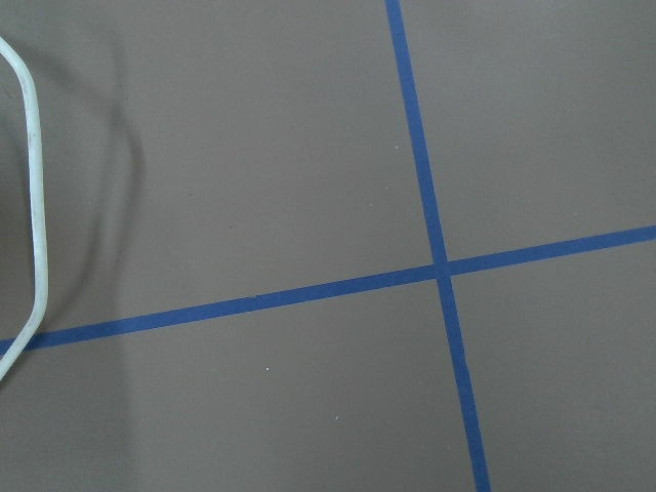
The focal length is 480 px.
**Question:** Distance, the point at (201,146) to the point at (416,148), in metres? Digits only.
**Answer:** 0.152

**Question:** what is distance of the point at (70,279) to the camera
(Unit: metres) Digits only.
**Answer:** 0.327

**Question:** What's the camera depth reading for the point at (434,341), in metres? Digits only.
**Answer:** 0.332

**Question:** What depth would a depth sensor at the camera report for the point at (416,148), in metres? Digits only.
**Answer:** 0.339

